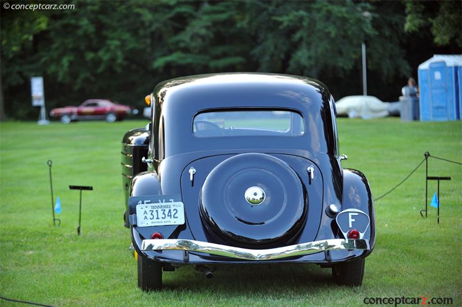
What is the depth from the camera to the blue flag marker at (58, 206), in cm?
930.5
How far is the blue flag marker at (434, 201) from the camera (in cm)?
863.3
